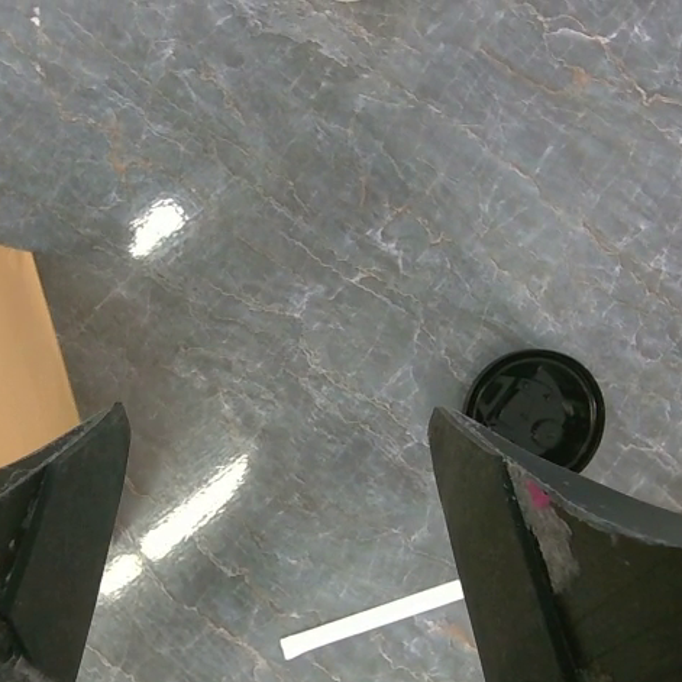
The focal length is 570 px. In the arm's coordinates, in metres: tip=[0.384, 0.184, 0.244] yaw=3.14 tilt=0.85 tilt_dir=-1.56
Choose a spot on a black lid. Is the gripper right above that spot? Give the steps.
Black lid: pixel (537, 396)
Going straight down, the gripper lands at: (285, 372)
Offset right in the image ≈ 0.165 m
Offset up in the image ≈ -0.016 m
Image right, in the arm's axes = (cos(yaw), sin(yaw)) = (cos(3.14), sin(3.14)) = (-1.000, 0.002)
Image up, in the arm's axes = (-sin(yaw), cos(yaw)) = (-0.002, -1.000)
Move = offset right * image right + offset up * image up = 0.165 * (-1.000, 0.002) + (-0.016) * (-0.002, -1.000) = (-0.165, 0.016) m
New position = tip + move = (0.384, 0.184) + (-0.165, 0.016) = (0.219, 0.200) m
Length of the move = sqrt((-0.165)^2 + 0.016^2) = 0.166 m
Lined up (within 0.02 m)? 0.166 >= 0.02, so no
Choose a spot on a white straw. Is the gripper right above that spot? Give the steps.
White straw: pixel (438, 597)
Going straight down, the gripper lands at: (285, 372)
Offset right in the image ≈ 0.102 m
Offset up in the image ≈ -0.153 m
Image right, in the arm's axes = (cos(yaw), sin(yaw)) = (cos(3.14), sin(3.14)) = (-1.000, 0.002)
Image up, in the arm's axes = (-sin(yaw), cos(yaw)) = (-0.002, -1.000)
Move = offset right * image right + offset up * image up = 0.102 * (-1.000, 0.002) + (-0.153) * (-0.002, -1.000) = (-0.102, 0.153) m
New position = tip + move = (0.384, 0.184) + (-0.102, 0.153) = (0.282, 0.337) m
Length of the move = sqrt((-0.102)^2 + 0.153^2) = 0.184 m
Lined up (within 0.02 m)? 0.184 >= 0.02, so no
